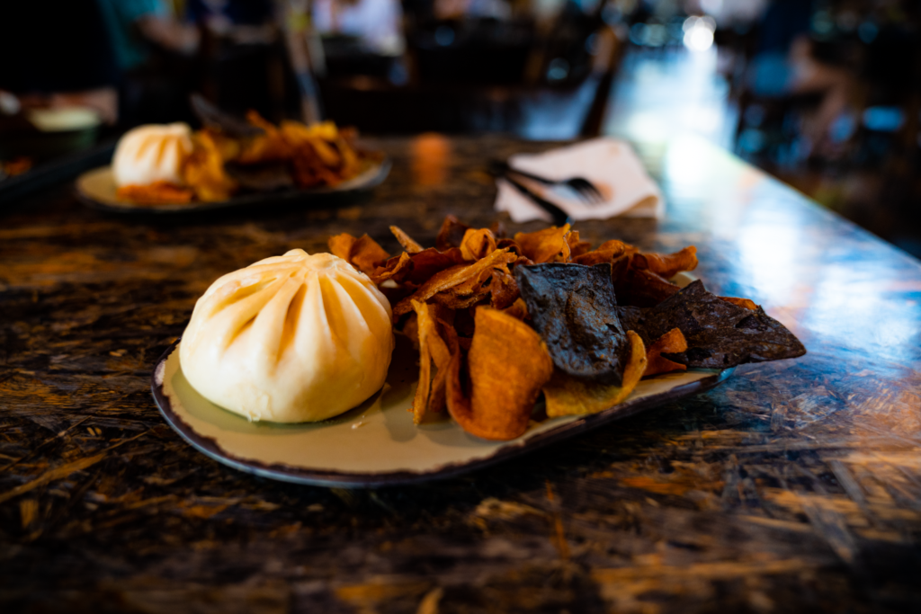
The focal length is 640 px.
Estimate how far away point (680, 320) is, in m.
0.30
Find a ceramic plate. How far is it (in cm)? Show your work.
Position in the image: (378, 431)
Opposite edges: (184, 436), (728, 372)
Span in pixels = √((728 - 184)² + (436 - 372)²) = 548 px
Real span ≈ 21.4 cm
Distance from the camera = focal length · real span / span in pixels = 640 · 21.4 / 548 = 25.0 cm
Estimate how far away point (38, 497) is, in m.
0.24
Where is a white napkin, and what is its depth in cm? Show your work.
Position in the image: (591, 166)
Opposite edges: (497, 183), (654, 183)
Span in pixels = 654 - 497 = 157 px
Real span ≈ 16.1 cm
Distance from the camera = focal length · real span / span in pixels = 640 · 16.1 / 157 = 65.6 cm
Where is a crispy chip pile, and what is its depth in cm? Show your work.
Position in the image: (533, 320)
Opposite edges: (331, 251), (769, 342)
Span in pixels = √((769 - 331)² + (342 - 251)²) = 447 px
Real span ≈ 19.5 cm
Distance from the camera = focal length · real span / span in pixels = 640 · 19.5 / 447 = 27.9 cm
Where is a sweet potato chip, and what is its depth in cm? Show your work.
Position in the image: (498, 378)
Opposite edges: (483, 437), (514, 317)
Span in pixels = √((514 - 483)² + (437 - 317)²) = 124 px
Real span ≈ 4.9 cm
Distance from the camera = focal length · real span / span in pixels = 640 · 4.9 / 124 = 25.3 cm
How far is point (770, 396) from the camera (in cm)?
30.8
